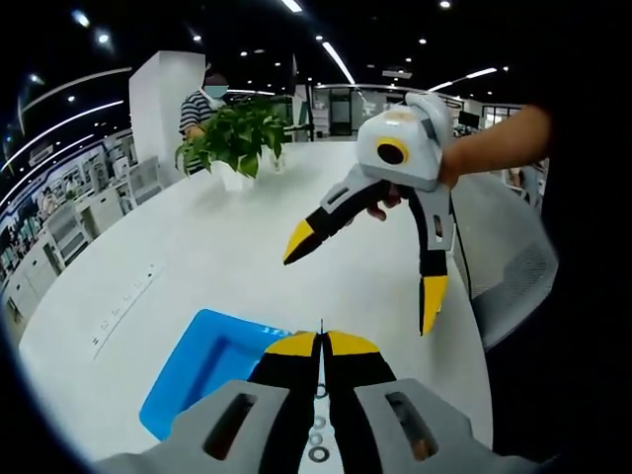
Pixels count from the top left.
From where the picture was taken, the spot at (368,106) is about 495.1 centimeters away.
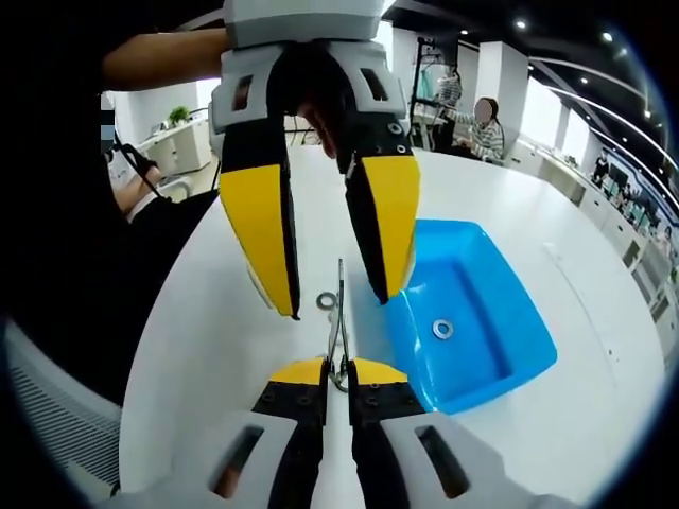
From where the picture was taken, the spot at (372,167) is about 7.0 centimeters away.
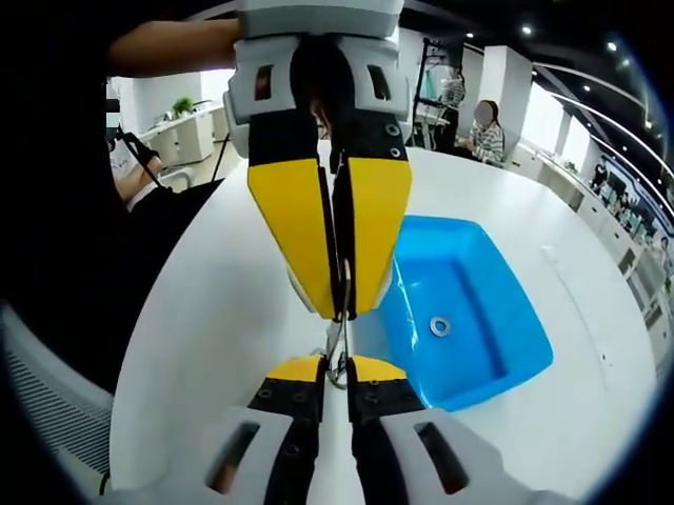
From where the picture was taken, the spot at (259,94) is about 6.3 centimeters away.
